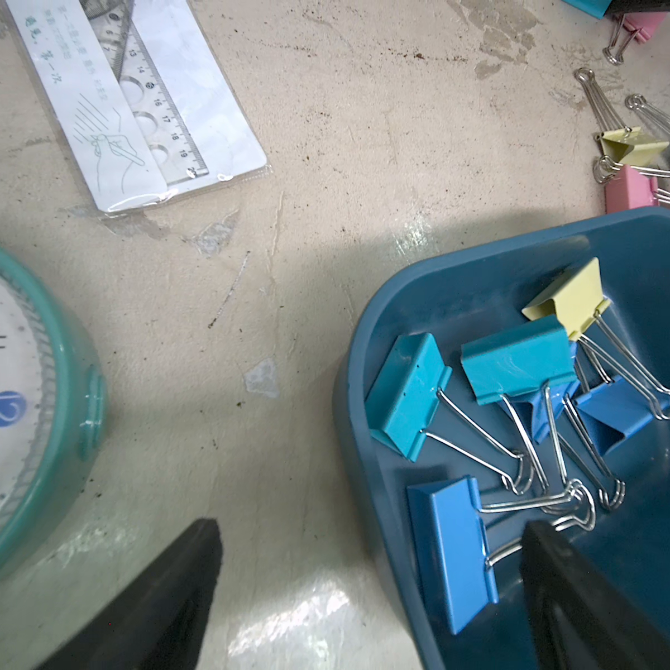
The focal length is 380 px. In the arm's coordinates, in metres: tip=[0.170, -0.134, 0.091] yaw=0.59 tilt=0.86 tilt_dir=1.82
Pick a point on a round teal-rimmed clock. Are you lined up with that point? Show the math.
Round teal-rimmed clock: pixel (78, 378)
Going straight down, the gripper lands at: (320, 509)
Offset right in the picture ~ -0.088 m
Offset up in the picture ~ 0.043 m
Picture right, in the arm's axes = (cos(yaw), sin(yaw)) = (cos(0.59), sin(0.59)) = (0.831, 0.556)
Picture up, in the arm's axes = (-sin(yaw), cos(yaw)) = (-0.556, 0.831)
Move = offset right * picture right + offset up * picture up = -0.088 * (0.831, 0.556) + 0.043 * (-0.556, 0.831) = (-0.097, -0.013) m
Target = tip + move = (0.170, -0.134) + (-0.097, -0.013) = (0.073, -0.147) m
Length of the move = sqrt((-0.097)**2 + (-0.013)**2) = 0.098 m
Lined up (within 0.02 m)? 0.098 >= 0.02, so no
